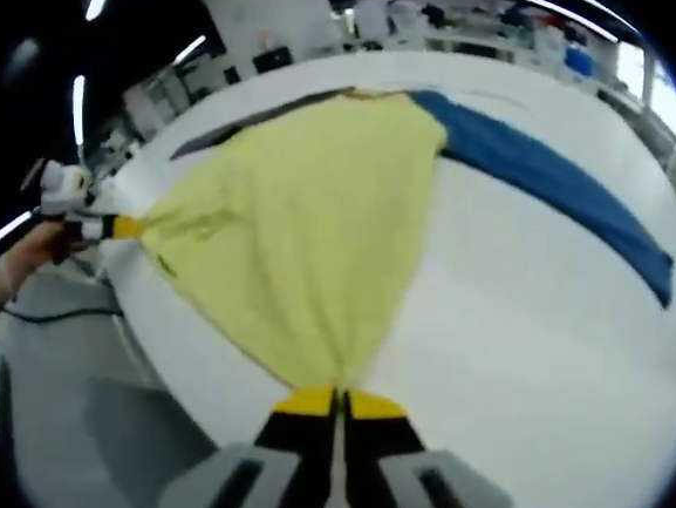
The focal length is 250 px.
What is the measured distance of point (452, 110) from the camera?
0.27m

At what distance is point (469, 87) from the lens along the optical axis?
35.2 cm

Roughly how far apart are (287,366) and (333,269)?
6.5 cm

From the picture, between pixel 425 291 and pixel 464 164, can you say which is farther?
pixel 464 164

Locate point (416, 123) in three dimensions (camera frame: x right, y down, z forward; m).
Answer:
(0.093, -0.158, 0.255)

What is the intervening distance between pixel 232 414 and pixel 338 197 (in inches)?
6.99

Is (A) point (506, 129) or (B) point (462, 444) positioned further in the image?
(A) point (506, 129)

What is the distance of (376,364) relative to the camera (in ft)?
0.40

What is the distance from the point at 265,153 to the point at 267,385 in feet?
0.90

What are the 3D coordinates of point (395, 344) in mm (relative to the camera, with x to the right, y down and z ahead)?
(32, 50, 127)

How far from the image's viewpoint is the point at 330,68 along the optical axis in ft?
2.17

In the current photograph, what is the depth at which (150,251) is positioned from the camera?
0.25m

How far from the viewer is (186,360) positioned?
0.15 metres

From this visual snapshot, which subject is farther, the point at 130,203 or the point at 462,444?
the point at 130,203

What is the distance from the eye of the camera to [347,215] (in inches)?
7.13

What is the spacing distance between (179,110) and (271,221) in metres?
6.24

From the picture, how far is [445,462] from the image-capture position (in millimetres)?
45
